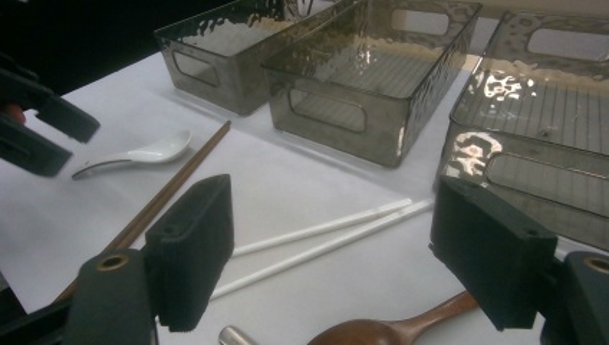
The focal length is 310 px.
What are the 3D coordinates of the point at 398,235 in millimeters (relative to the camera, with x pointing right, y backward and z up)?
(75, -247, -48)

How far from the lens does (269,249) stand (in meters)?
0.248

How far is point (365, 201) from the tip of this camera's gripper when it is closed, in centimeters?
16.8

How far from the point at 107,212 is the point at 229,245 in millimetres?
257

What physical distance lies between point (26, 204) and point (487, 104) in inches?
19.82

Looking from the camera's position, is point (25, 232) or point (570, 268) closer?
point (570, 268)

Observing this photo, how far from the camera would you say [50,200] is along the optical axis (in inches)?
12.08

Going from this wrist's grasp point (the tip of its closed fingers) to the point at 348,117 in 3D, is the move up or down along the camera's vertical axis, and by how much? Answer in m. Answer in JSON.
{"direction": "up", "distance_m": 0.063}

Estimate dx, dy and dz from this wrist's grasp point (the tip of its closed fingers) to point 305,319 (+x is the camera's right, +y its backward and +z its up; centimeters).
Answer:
(-0.8, -9.5, -8.9)

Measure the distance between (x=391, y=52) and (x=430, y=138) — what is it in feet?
0.678

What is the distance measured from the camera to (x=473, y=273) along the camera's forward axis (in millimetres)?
83

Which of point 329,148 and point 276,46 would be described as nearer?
point 329,148

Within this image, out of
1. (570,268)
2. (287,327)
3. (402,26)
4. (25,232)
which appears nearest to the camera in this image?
(570,268)

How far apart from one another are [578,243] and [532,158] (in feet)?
0.262

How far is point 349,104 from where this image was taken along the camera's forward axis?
0.275 metres

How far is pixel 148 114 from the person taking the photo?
0.405m

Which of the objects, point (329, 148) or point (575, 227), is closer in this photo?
point (575, 227)

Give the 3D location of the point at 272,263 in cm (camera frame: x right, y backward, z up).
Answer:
(-2.4, -23.9, -6.9)

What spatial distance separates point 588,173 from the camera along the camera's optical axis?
193mm

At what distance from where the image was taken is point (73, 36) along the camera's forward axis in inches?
22.02

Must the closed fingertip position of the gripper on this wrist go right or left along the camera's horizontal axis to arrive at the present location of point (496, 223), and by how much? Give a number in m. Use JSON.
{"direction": "right", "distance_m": 0.037}

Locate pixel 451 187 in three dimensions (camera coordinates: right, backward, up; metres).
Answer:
(0.043, -0.090, -0.004)

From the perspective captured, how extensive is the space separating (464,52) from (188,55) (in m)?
0.343

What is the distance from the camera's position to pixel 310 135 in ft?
1.088

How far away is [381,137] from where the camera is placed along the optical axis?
10.93 inches

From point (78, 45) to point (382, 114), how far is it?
0.601m

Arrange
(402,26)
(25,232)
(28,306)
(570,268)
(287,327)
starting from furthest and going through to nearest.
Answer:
1. (402,26)
2. (25,232)
3. (28,306)
4. (287,327)
5. (570,268)
